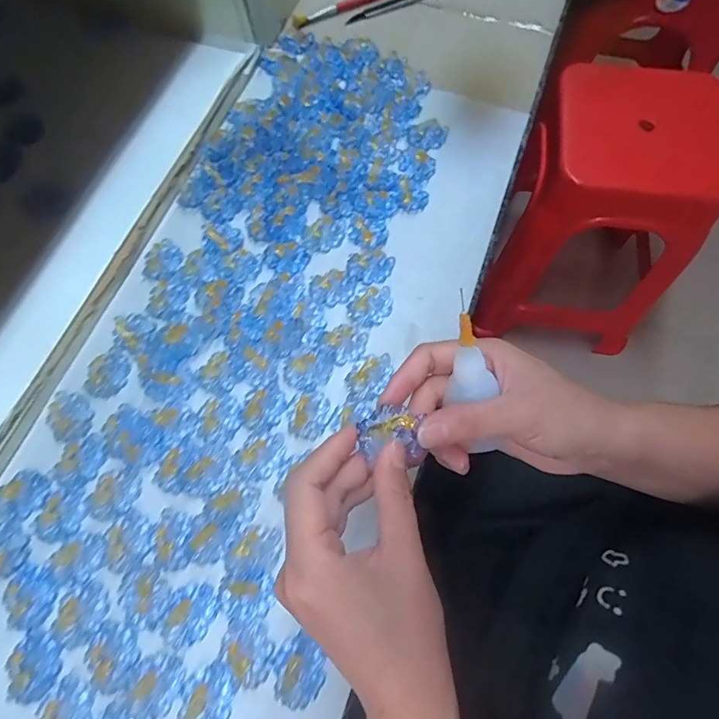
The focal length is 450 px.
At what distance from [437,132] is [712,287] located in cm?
173.4

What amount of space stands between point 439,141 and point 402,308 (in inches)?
6.85

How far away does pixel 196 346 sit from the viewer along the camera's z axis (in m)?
0.339

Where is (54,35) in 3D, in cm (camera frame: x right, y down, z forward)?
(-29.4, -31.3, 43.5)

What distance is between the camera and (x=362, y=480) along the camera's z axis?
215 millimetres

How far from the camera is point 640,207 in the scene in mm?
711

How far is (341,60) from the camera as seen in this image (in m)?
0.436

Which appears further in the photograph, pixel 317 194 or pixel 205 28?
pixel 205 28

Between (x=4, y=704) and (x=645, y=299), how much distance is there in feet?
3.358

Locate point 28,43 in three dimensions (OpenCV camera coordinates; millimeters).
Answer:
(-314, -300, 428)

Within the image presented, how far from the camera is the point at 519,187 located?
1.136 m

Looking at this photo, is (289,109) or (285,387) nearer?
(285,387)

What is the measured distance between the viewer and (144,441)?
0.317 m

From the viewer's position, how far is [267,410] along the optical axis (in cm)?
32.8

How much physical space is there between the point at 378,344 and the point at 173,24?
0.380 metres

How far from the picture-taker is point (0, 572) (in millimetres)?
290

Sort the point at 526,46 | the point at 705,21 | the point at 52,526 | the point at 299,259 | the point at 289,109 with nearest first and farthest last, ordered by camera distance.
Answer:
the point at 52,526 → the point at 299,259 → the point at 289,109 → the point at 526,46 → the point at 705,21

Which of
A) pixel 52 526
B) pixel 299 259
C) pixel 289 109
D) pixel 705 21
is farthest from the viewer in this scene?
pixel 705 21

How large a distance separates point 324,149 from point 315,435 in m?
0.245

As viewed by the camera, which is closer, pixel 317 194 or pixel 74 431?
pixel 74 431

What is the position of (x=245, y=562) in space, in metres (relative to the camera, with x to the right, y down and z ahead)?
(-0.073, 0.131, 0.285)

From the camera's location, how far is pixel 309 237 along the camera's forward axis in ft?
1.239

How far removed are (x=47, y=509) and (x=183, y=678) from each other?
146mm
